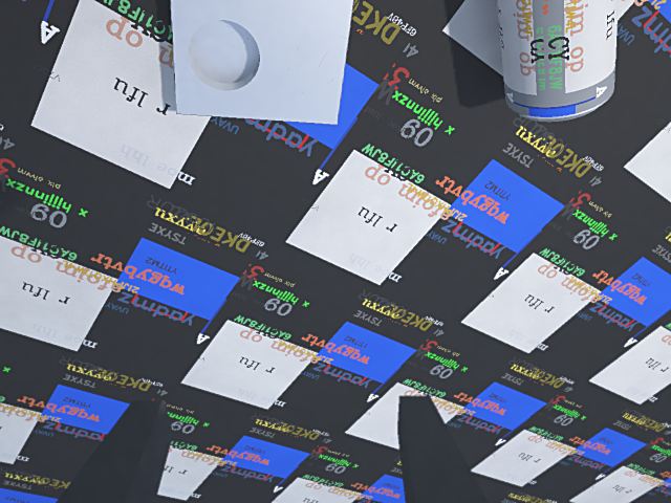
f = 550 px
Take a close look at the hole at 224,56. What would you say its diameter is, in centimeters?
3.5
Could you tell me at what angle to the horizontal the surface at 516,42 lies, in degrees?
66
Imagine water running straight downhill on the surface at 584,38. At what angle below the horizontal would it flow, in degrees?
3
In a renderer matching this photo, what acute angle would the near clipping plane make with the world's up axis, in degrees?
52
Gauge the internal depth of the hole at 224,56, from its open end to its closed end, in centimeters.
1.0
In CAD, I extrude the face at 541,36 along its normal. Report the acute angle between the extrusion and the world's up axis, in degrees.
37
